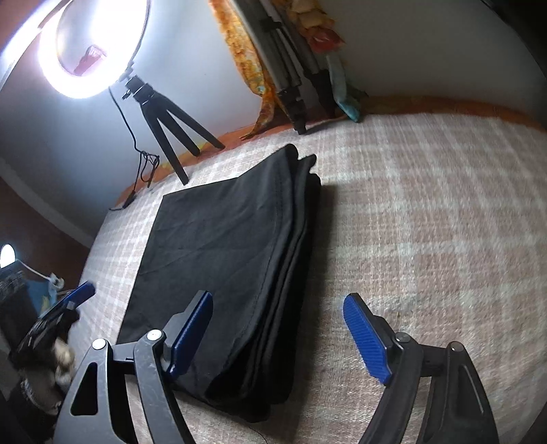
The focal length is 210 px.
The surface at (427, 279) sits 12.4 centimeters from the camera.
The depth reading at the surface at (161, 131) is 26.6 centimeters.
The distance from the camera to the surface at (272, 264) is 13.5 centimeters.
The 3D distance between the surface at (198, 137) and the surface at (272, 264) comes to 33.2 centimeters.
